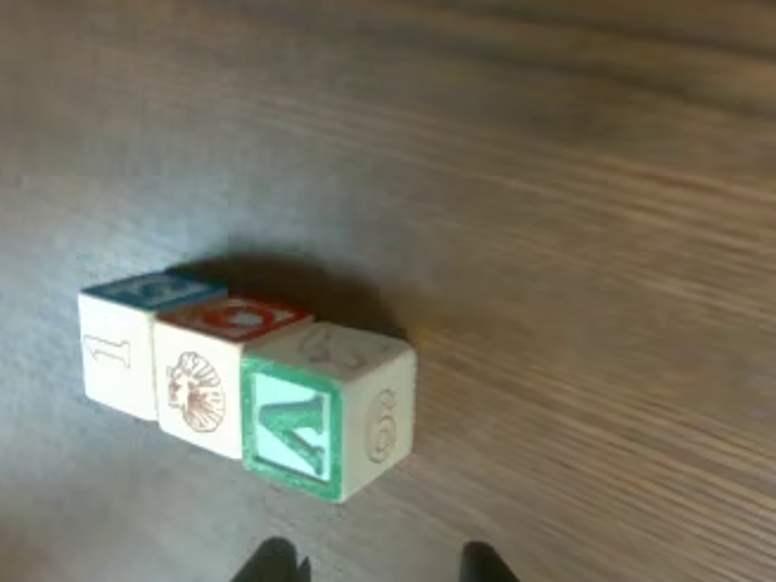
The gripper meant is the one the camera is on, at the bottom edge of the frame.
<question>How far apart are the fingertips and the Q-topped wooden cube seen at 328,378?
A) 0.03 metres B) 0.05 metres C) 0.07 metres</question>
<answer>C</answer>
